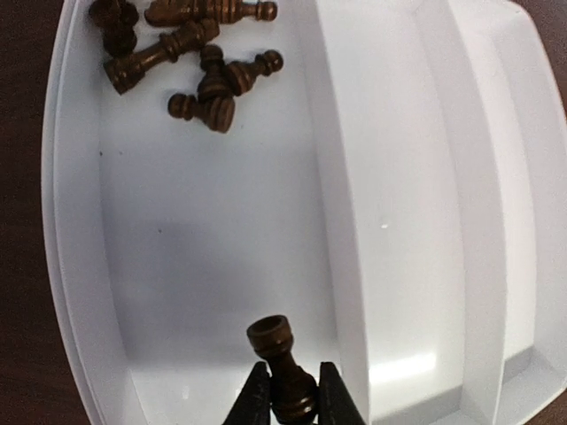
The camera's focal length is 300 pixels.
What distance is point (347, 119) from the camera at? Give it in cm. Its depth is about 13.7 centimeters.
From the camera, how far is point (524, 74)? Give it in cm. 14.7 centimeters or so.
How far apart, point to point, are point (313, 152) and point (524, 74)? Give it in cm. Around 16.9 centimeters, point to point.
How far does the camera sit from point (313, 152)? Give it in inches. 5.2 inches.
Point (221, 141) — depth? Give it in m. That's 0.125 meters.
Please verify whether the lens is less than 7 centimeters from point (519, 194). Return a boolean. false
